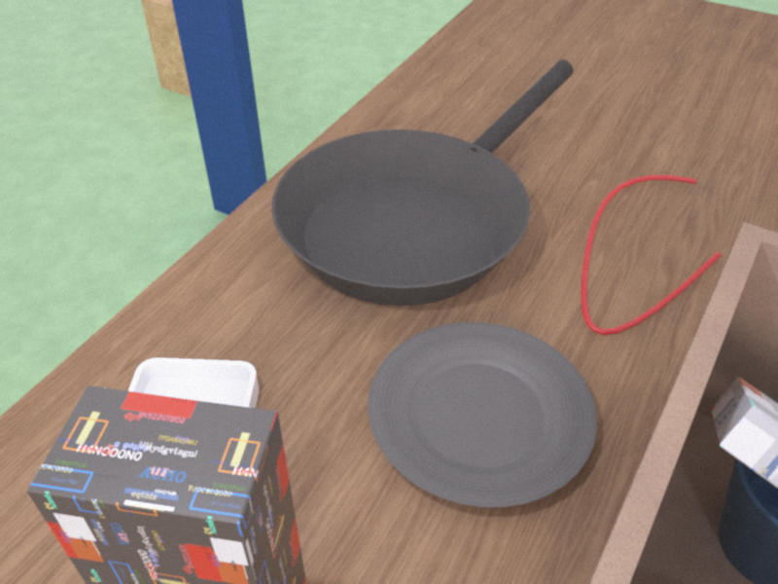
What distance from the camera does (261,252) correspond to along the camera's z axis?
0.705m

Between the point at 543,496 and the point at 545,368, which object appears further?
the point at 545,368

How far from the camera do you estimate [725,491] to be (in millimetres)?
520

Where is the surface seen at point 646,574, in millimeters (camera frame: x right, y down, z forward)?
(166, 182, 477)

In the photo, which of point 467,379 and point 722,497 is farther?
point 467,379

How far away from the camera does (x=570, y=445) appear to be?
1.760 ft

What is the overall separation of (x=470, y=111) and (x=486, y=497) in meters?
0.526

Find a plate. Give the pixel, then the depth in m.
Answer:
[482, 415], 0.565 m

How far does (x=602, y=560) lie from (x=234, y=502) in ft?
0.513

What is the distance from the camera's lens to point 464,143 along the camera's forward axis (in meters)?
0.760

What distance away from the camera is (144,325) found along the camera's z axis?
636 mm

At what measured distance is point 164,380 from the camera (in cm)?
59.0

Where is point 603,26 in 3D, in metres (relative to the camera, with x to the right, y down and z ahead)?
(0.306, -0.378, 1.056)

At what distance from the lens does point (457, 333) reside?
61.3cm

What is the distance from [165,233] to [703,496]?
184.5 centimetres

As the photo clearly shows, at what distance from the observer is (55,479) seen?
1.059 feet

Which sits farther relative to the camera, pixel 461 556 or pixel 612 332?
pixel 612 332

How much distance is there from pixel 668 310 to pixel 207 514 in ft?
1.556
